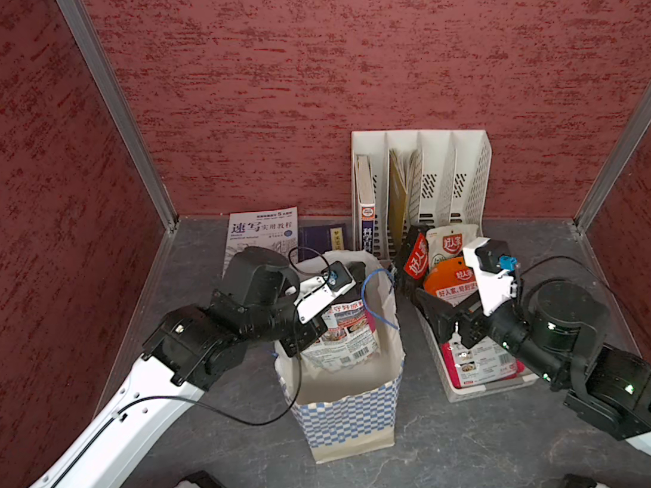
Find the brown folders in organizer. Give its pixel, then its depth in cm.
(404, 183), 98.6 cm
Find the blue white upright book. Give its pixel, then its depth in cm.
(366, 196), 93.4 cm
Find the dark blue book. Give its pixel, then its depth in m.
(311, 240), 1.171 m
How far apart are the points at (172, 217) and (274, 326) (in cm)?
84.8
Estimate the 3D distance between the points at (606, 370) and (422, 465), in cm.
47.2
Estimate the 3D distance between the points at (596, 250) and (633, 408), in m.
0.909
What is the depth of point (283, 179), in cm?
117.0
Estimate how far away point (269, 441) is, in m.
0.844
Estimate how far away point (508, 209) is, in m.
1.252
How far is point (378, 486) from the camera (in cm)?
79.8
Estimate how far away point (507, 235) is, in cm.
121.5
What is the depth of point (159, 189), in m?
1.162
